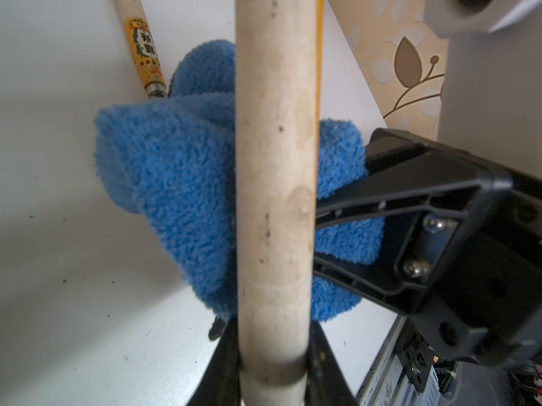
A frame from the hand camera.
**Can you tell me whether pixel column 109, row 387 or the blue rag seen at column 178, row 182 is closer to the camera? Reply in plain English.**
Depth-wise, of pixel column 109, row 387 and the blue rag seen at column 178, row 182, the nearer is the blue rag seen at column 178, row 182.

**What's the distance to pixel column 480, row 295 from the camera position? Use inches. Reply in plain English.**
The distance from the camera to pixel column 480, row 295 is 3.4 inches.

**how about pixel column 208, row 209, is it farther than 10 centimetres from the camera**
No.

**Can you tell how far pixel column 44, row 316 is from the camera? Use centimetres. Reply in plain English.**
Along the camera's viewing axis, pixel column 44, row 316 is 14.1 centimetres out.

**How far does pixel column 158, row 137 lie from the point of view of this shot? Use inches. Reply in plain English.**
From the lens, pixel column 158, row 137 is about 2.6 inches away.

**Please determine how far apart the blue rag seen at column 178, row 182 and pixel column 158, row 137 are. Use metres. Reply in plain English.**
The blue rag seen at column 178, row 182 and pixel column 158, row 137 sit about 0.013 metres from each other.

